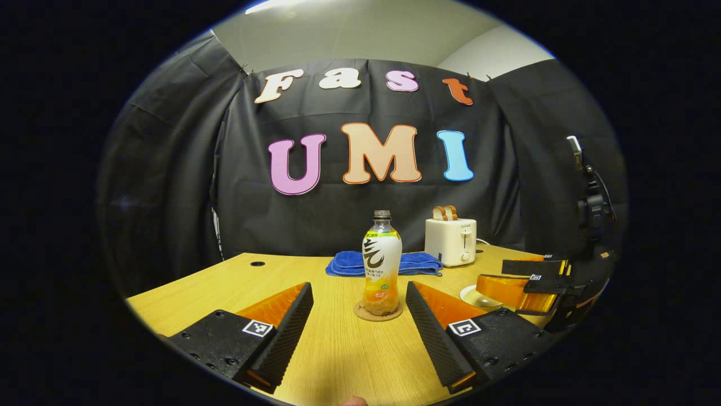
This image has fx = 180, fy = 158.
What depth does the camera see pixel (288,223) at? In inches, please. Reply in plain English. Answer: Pixel (288,223) appears at a camera distance of 27.3 in.
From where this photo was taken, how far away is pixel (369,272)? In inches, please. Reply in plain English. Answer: The camera sees pixel (369,272) at a depth of 9.9 in.
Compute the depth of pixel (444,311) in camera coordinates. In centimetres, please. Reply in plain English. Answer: The z-distance from the camera to pixel (444,311) is 8.8 cm.
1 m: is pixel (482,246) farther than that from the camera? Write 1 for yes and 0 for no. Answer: 0
